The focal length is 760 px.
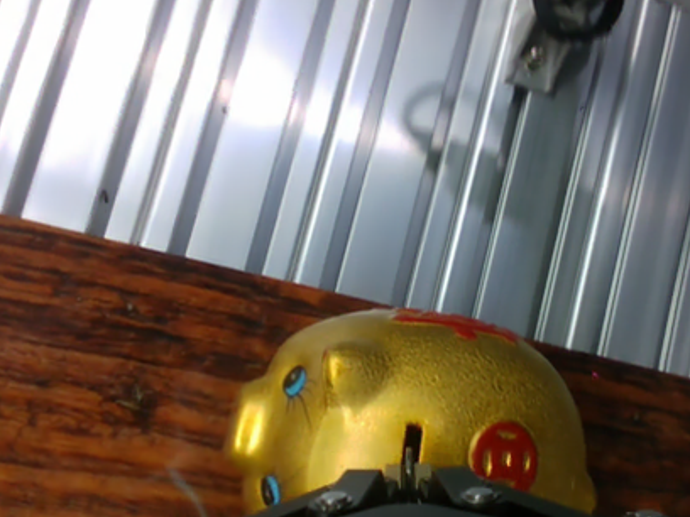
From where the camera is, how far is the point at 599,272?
43.2 cm

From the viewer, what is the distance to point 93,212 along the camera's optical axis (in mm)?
402

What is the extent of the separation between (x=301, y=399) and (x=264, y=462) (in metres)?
0.032

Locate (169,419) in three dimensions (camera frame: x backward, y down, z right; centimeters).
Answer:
(-39.6, 8.1, -8.8)

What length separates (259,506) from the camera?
1.088 ft

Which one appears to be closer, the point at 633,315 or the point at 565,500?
the point at 565,500

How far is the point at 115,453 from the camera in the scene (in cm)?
39.1

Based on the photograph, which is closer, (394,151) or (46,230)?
(46,230)

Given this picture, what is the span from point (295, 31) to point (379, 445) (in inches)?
9.42

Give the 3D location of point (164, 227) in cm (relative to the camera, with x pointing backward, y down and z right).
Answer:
(-40.6, -1.6, -9.2)

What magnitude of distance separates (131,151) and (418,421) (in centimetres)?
21.5

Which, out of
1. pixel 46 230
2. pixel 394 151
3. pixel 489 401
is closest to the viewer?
pixel 489 401

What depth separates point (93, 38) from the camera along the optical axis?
410 mm

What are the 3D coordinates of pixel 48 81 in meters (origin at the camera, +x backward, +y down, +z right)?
(-0.406, -0.089, -0.149)

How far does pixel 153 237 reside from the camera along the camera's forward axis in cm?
40.5

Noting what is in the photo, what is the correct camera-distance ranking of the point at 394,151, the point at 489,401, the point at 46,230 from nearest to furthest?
the point at 489,401, the point at 46,230, the point at 394,151

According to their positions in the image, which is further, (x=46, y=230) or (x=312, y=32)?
(x=312, y=32)

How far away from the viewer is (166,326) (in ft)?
1.311

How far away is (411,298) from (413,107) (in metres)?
0.107

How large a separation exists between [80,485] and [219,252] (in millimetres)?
132

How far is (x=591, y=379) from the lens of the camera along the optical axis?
1.388 feet

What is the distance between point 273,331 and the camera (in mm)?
406

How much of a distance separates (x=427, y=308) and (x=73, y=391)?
18.3 centimetres
